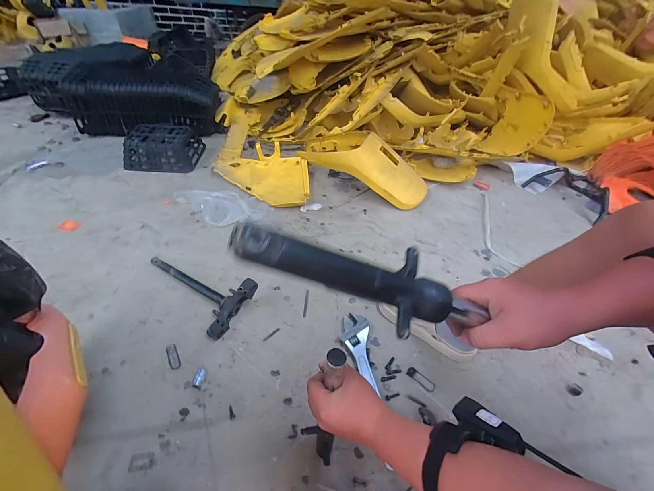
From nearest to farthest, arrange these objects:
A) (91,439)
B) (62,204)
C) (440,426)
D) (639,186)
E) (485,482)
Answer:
(485,482) → (440,426) → (91,439) → (62,204) → (639,186)

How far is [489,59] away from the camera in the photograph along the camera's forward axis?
151.8cm

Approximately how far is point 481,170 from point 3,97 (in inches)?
107.90

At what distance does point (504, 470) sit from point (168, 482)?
0.60m

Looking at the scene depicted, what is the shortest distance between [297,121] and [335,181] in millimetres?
494

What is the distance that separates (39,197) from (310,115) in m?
1.27

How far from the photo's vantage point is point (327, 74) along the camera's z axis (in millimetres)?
1480

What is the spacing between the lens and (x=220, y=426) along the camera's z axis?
2.025 ft

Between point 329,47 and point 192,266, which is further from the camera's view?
point 329,47

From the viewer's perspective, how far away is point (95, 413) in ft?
2.06

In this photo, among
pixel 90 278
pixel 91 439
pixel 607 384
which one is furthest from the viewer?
pixel 90 278

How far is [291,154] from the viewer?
1.44m

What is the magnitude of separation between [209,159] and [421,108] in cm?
113.8

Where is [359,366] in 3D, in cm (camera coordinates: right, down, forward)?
(8.1, 29.7, 71.2)

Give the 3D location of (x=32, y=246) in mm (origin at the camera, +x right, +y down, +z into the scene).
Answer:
(-907, 2, 894)

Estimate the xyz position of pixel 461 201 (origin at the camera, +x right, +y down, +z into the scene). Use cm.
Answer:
(58.2, -19.2, 124.5)

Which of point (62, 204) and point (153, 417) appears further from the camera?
point (62, 204)

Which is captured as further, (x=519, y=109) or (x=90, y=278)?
(x=519, y=109)

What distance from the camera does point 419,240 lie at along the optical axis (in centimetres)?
107.8

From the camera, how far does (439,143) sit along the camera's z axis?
4.952 feet

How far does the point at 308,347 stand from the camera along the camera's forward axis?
752 millimetres

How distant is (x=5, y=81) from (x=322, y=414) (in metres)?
2.68

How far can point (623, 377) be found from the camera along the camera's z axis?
71.4cm
